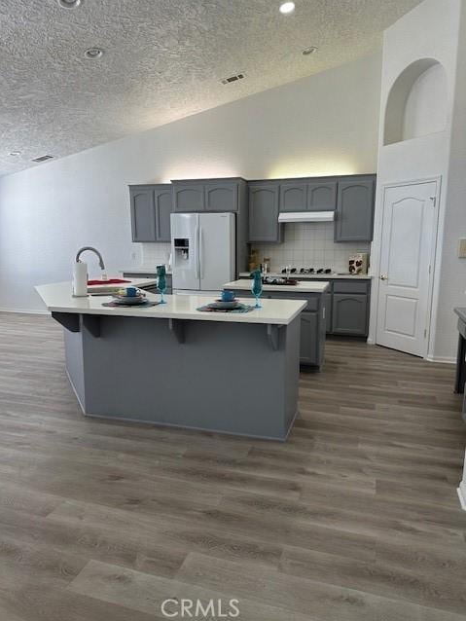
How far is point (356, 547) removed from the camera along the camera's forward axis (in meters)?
1.91

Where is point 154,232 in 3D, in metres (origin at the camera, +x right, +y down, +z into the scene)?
(-1.24, -1.23, 6.78)

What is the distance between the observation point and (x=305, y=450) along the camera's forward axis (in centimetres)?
281

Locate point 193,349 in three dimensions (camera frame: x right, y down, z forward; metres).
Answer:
(-0.28, 0.28, 3.04)

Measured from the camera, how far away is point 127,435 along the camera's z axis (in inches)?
119

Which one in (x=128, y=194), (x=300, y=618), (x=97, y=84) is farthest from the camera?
(x=128, y=194)

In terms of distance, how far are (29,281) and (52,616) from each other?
7.49 metres

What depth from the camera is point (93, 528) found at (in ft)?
6.69

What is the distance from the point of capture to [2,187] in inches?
315

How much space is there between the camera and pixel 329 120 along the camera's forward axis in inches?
242

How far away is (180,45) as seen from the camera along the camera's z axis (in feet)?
13.6

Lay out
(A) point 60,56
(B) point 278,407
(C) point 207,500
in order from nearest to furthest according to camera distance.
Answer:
(C) point 207,500, (B) point 278,407, (A) point 60,56

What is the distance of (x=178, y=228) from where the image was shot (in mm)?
6159

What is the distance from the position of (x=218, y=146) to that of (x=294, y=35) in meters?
2.32

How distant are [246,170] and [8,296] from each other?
17.2ft

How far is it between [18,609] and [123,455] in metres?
1.18

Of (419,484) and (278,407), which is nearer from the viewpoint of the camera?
(419,484)

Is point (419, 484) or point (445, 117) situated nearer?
point (419, 484)

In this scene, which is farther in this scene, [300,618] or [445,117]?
[445,117]

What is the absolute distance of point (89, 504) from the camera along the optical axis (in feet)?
7.28

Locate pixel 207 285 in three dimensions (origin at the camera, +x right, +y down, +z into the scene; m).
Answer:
(-0.36, -0.35, 6.09)

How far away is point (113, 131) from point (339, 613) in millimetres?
6645

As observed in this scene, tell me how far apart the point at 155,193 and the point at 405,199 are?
3.64 m
